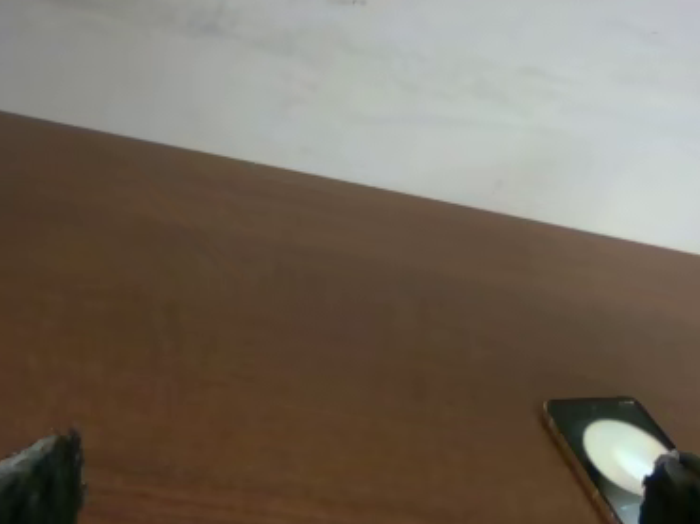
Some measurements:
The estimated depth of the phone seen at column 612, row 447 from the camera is 34.8 cm.
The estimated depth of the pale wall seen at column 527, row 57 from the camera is 55.3 cm.
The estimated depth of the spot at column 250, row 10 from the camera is 55.3 cm.
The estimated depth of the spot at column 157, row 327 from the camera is 38.0 cm.
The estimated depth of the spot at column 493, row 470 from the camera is 32.9 cm.
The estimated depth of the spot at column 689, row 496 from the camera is 8.6 cm.
